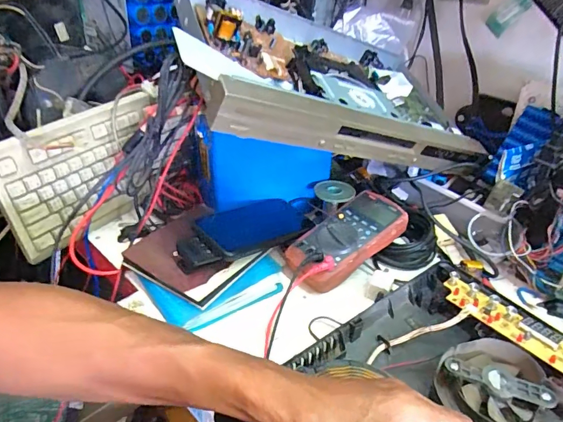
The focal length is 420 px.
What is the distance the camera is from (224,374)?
0.973 ft

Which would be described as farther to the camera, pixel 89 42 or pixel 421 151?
pixel 89 42

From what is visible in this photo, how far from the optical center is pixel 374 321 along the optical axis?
468 millimetres

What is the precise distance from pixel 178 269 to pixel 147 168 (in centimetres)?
14.9

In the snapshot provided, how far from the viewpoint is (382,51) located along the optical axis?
2.413 ft

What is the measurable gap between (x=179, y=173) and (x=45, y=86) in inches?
9.39

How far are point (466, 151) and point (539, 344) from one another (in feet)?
0.895

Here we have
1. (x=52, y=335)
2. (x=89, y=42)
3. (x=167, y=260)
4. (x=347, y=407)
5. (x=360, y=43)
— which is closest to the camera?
(x=347, y=407)

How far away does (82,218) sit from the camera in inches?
22.66

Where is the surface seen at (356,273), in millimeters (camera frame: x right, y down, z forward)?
(102, 84, 556)

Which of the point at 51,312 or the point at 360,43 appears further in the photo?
the point at 360,43

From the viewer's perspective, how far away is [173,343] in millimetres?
311

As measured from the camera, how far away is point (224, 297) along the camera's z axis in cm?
49.2

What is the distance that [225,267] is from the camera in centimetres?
50.3

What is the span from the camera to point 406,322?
478 mm

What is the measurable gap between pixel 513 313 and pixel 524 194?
161 mm

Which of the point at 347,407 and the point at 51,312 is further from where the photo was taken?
the point at 51,312

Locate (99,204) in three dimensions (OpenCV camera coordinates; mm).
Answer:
(-248, -8, 586)

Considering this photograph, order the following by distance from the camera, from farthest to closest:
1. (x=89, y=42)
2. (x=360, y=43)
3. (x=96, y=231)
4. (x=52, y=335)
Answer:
1. (x=89, y=42)
2. (x=360, y=43)
3. (x=96, y=231)
4. (x=52, y=335)

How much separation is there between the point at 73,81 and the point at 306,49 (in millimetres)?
368

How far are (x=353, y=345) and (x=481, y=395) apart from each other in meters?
0.130

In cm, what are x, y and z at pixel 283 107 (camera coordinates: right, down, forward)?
(0.2, -10.7, 43.1)

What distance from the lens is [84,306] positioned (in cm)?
32.6
